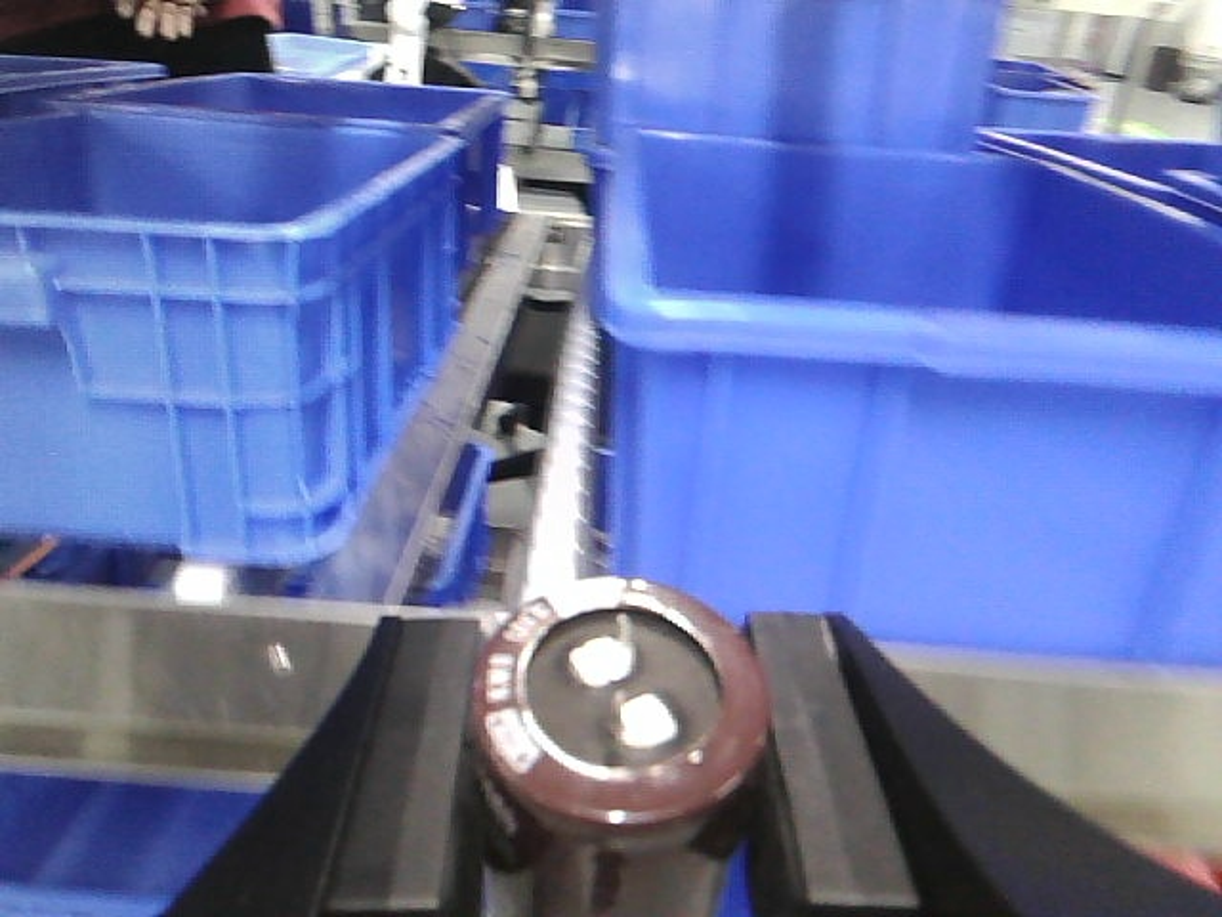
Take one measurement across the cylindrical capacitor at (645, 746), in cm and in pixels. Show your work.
True size ≈ 2.6 cm
Opposite edges: (480, 746), (762, 746)
Size in the image = 762 - 480 = 282 px
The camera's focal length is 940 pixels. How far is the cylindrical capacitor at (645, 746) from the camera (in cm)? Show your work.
Distance from the camera = focal length × true size / size in the image = 940 × 2.6 / 282 = 8.7 cm
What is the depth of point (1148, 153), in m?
0.76
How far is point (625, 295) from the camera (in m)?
0.35
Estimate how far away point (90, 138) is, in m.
0.75
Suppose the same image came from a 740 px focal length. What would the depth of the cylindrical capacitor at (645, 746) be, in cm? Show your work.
Distance from the camera = focal length × true size / size in the image = 740 × 2.6 / 282 = 6.8 cm
